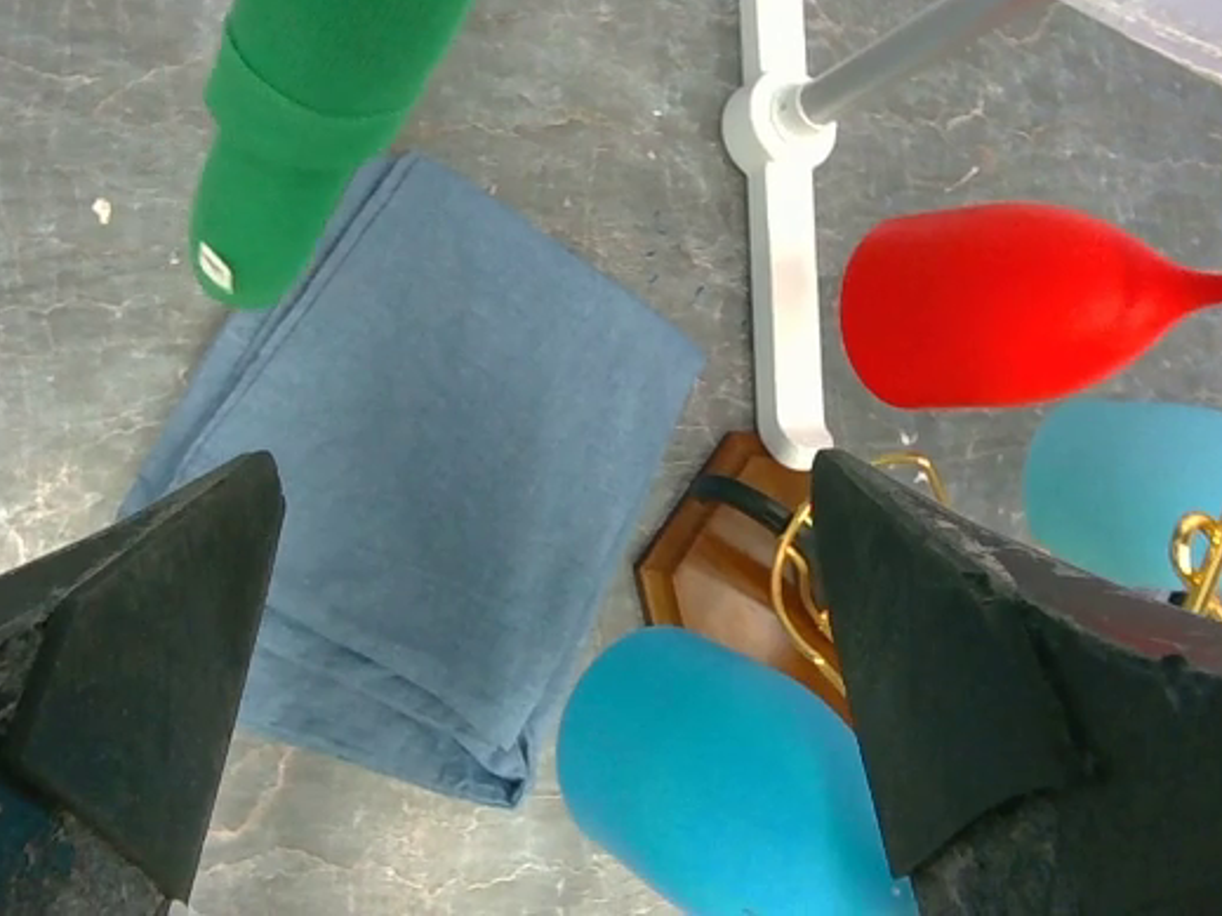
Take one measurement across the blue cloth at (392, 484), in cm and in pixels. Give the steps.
Physical size: about 24.9 cm
Edge pixels: (288, 739), (505, 210)
Apparent size = sqrt((505 - 288)^2 + (739 - 210)^2) = 572 px
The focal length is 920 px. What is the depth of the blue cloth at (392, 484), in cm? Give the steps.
Distance = focal length * physical size / apparent size = 920 * 24.9 / 572 = 40.0 cm
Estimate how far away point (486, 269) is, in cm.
42.5
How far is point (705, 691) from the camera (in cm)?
29.1
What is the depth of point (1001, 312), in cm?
31.2
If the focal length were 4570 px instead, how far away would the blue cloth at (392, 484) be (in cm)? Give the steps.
Distance = focal length * physical size / apparent size = 4570 * 24.9 / 572 = 198.9 cm
